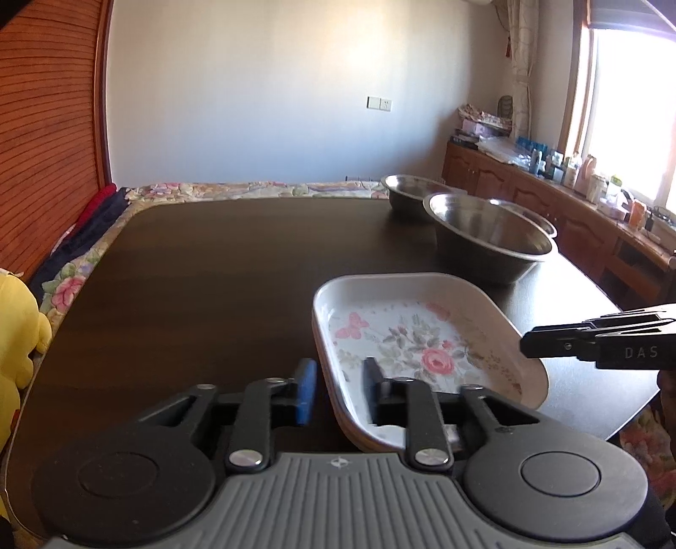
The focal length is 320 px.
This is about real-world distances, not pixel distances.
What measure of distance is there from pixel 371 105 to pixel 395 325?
81.77 inches

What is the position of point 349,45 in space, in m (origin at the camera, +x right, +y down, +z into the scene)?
(0.056, -1.606, 1.566)

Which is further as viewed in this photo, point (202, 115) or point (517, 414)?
point (202, 115)

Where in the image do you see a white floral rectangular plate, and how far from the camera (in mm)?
(414, 338), 218 mm

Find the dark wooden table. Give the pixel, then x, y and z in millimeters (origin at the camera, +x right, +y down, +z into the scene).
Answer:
[203, 279], at (-131, -15, 281)

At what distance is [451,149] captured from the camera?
2.042 meters

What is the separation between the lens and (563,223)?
120.4 cm

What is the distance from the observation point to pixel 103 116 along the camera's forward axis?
0.794 metres

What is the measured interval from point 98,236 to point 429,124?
6.976 ft

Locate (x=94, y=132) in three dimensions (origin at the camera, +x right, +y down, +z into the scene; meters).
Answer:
(-0.911, -0.598, 0.775)

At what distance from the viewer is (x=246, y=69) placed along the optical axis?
1534 mm

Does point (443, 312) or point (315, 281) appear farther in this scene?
point (315, 281)

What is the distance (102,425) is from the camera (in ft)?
0.471

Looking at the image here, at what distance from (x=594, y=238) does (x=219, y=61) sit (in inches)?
89.11

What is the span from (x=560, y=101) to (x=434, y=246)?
1961 mm

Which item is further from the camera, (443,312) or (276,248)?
(276,248)

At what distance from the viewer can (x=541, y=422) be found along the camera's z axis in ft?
0.217

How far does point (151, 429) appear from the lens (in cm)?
6.3

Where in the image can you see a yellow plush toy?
[17,334]

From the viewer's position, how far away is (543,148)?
4.943 feet
